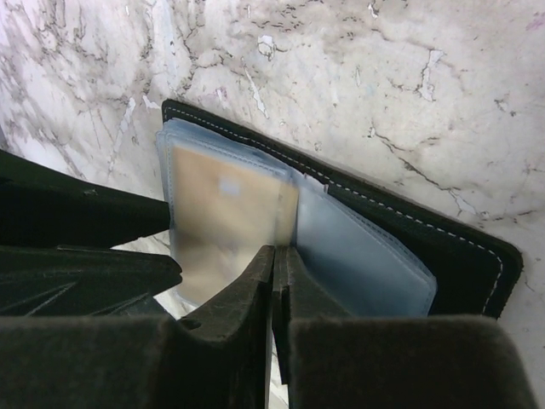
Prompt: Distance from camera to the spot at <246, 220> minus distance to the spot at <402, 34>: what is it? Tell me briefly.
Response: Approximately 5.8 centimetres.

Prompt: Estimate depth: the spot at <461, 172>. Answer in a sentence.
Response: It's about 9.1 centimetres away.

Prompt: Quick one: the spot at <355, 163> nearer the lens than the spot at <418, 81>? (Y/N)
Response: N

Prompt: what is distance of the spot at <475, 37> to the camera
Tell me briefly.
Response: Close to 7.8 centimetres.

Prompt: Is the spot at <283, 124> more distant from the camera than 9 centimetres? (Y/N)
Response: Y

